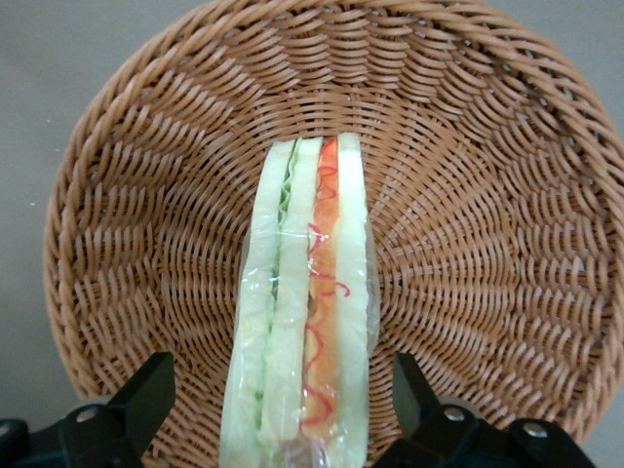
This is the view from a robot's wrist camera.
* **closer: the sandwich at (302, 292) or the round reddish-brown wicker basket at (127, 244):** the sandwich
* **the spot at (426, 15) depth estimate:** 158 millimeters
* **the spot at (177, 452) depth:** 218 millimeters
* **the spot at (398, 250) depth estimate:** 221 millimeters
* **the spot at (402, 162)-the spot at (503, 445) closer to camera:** the spot at (503, 445)
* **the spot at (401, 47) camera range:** 177 millimeters
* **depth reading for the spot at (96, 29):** 216 millimeters
